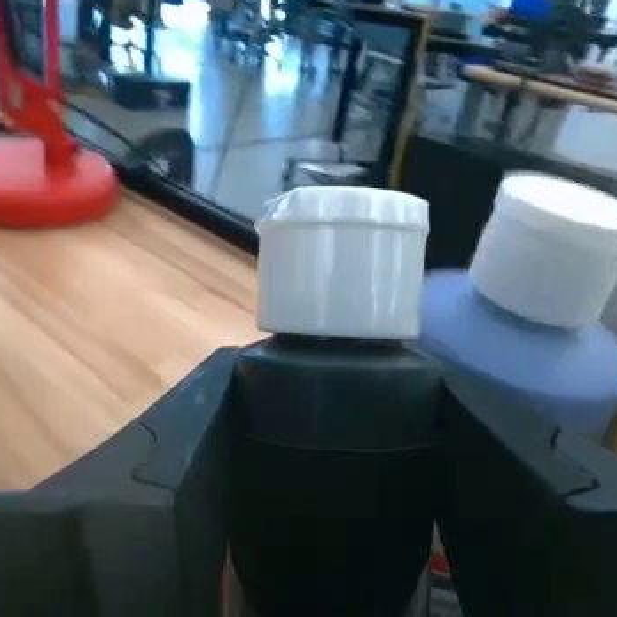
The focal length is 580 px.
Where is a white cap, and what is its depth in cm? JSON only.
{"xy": [343, 234], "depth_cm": 8.1}
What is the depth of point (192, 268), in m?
0.414
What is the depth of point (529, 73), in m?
2.416
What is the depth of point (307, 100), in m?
3.958
